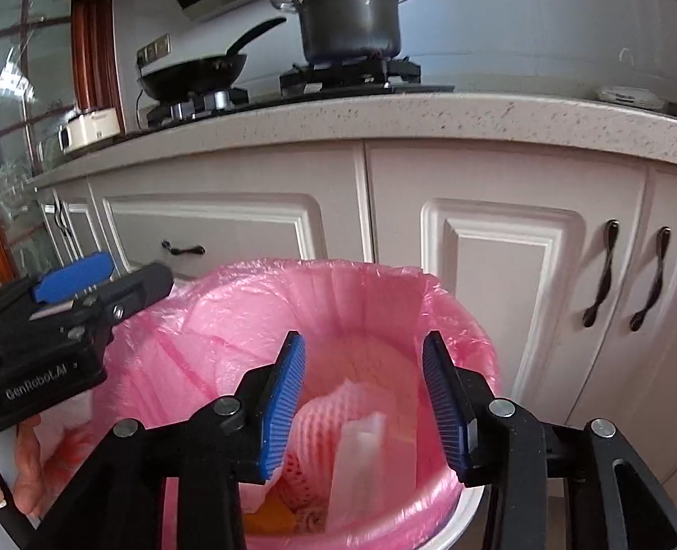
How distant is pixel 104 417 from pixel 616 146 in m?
0.413

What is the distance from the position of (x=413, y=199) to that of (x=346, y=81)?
299 mm

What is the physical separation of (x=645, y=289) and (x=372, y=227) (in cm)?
32.5

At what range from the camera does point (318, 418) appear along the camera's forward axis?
247mm

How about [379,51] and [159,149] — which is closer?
[159,149]

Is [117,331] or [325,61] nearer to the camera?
[117,331]

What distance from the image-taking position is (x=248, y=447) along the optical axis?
74mm

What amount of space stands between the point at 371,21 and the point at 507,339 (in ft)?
1.740

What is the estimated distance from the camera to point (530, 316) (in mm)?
350

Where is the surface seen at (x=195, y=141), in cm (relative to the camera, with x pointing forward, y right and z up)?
(41.0, -19.3, 17.4)

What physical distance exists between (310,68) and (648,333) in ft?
2.169

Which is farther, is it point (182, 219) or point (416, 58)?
point (416, 58)

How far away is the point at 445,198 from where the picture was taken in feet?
1.089

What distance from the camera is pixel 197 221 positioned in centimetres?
52.8

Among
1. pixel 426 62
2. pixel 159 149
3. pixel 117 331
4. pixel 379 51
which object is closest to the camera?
pixel 117 331

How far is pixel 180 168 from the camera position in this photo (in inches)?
19.00

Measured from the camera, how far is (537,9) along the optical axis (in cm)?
52.4

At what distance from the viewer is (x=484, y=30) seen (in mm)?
616

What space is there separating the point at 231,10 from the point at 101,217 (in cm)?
77.2

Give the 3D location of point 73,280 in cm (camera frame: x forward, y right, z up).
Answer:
(16.6, -16.1, -0.6)

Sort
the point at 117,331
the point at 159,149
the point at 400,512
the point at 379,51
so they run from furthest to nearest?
the point at 379,51, the point at 159,149, the point at 117,331, the point at 400,512

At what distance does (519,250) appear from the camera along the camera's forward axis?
320mm

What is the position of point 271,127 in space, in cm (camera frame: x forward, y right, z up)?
(34.7, -7.4, 15.8)
